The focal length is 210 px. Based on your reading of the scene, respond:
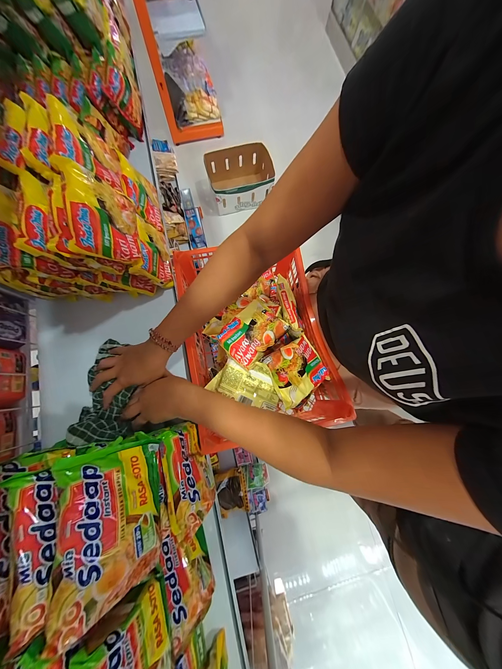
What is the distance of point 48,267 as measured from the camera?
32.3 cm

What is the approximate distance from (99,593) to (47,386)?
35.4cm

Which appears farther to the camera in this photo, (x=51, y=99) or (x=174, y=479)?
(x=51, y=99)

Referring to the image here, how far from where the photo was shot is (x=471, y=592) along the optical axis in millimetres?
336

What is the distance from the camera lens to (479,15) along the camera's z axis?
0.387ft

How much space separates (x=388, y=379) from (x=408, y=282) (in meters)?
0.101

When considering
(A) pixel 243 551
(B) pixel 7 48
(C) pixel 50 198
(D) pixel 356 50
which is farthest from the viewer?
(D) pixel 356 50

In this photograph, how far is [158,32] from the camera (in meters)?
1.132

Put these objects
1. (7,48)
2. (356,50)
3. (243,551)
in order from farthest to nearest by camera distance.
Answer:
(356,50) → (243,551) → (7,48)

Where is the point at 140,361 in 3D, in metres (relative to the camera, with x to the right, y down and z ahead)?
(-0.182, 0.044, 0.349)

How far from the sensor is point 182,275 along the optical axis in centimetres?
47.4

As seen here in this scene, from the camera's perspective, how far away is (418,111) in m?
0.148

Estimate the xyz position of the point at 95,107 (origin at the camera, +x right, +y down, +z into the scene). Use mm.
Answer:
(-325, -473, 442)

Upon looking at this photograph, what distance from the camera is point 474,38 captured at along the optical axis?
12.2 cm

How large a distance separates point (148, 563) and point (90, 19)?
936mm

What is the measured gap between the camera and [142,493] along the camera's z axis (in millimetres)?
248

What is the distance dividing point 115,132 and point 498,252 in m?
0.698

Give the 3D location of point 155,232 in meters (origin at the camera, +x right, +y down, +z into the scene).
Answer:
(-0.187, -0.198, 0.413)

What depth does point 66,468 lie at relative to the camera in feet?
0.685

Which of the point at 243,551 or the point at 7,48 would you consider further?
the point at 243,551

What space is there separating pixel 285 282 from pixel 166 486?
0.405m

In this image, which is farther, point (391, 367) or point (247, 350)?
point (247, 350)
